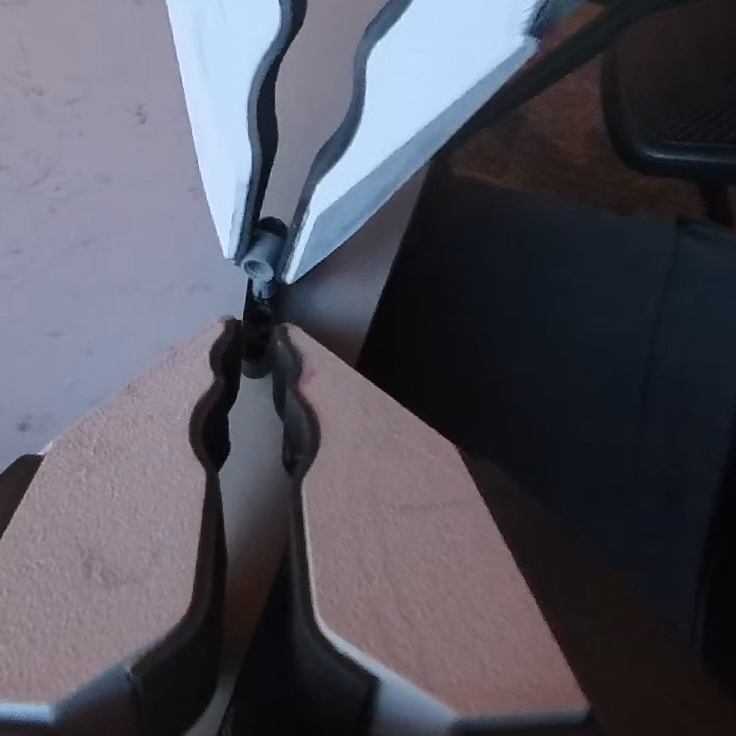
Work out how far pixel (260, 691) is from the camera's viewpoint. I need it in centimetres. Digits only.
13.3
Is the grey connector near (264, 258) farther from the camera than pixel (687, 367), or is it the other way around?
pixel (687, 367)
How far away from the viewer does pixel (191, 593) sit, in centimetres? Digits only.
7.2
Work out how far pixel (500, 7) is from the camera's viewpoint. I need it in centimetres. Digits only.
11.0
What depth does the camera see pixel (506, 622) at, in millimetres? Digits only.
75
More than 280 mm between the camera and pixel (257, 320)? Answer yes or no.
no
